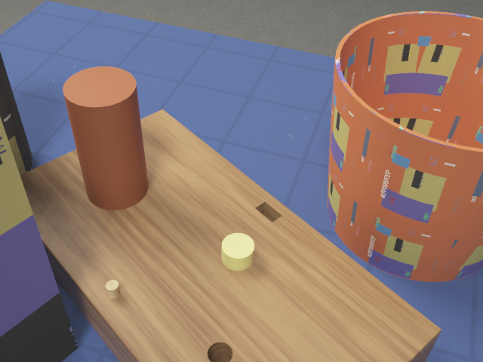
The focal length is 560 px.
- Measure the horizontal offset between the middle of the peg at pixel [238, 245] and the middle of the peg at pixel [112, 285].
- 0.062 m.
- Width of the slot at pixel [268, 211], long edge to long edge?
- 0.007 m.
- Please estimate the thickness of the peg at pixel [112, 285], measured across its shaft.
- 0.006 m.
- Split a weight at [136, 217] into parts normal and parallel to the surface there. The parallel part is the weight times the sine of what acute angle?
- 0 degrees.
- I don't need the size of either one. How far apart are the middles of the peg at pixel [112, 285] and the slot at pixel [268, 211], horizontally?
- 0.092 m.
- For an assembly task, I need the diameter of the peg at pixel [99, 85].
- 0.034 m.
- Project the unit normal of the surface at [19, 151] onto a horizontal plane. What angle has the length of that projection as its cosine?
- 0 degrees.
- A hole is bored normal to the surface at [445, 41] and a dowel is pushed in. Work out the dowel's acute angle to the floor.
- 5 degrees.
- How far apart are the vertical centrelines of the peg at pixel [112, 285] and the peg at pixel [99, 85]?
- 0.071 m.
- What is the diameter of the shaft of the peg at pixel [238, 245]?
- 0.016 m.
